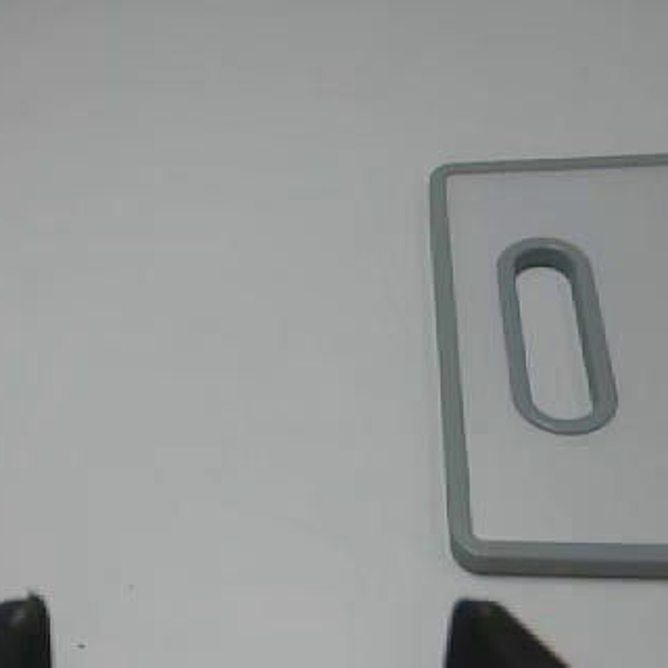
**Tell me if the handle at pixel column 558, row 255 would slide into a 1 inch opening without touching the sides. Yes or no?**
No

